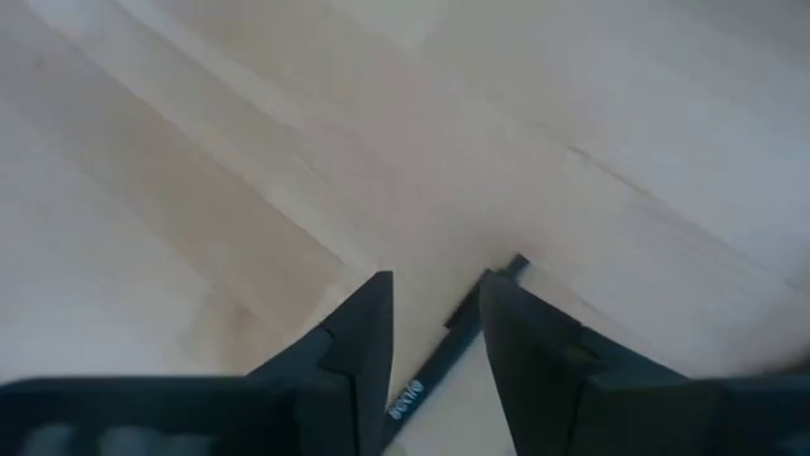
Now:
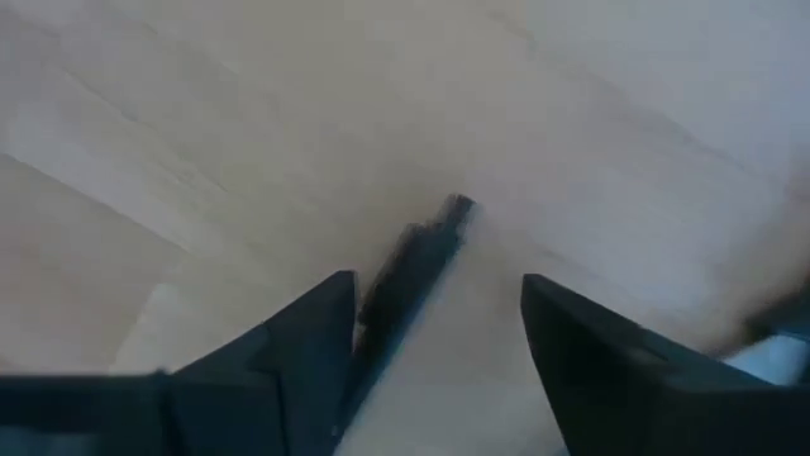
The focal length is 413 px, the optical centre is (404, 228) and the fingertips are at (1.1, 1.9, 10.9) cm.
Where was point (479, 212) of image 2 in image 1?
[532, 267]
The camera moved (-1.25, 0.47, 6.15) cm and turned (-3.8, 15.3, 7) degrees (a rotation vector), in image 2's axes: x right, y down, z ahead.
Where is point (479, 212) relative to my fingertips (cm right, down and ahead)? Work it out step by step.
Same point in image 1: (532, 267)
Lens distortion: small
Corrected for the turn = (532, 267) rotated by (3.8, -15.3, -7) degrees = (420, 230)
Parallax in x = 420 - 479 = -59 px
Pixels from centre = 420 - 404 = 16 px
Depth = (focal length * move right - pixels from centre * move ahead) / parallax = (413 * (-1.25) - 16 * 6.15) / (-59) = (-516.25 - 98.4) / (-59) = -614.65 / (-59) = 10.4 cm
Right of the camera = (x - centre x) * depth / focal length = (479 - 404) * 10.4 / 413 = 1.9 cm
Down from the camera = (y - centre y) * depth / focal length = (212 - 228) * 10.4 / 413 = -0.4 cm
From the fingertips = (right, down, depth) - fingertips = (1.9, -0.4, 10.4) - (1.1, 1.9, 10.9) = (0.8, -2.3, -0.5) cm
Would the fingertips close on that exact spot? no
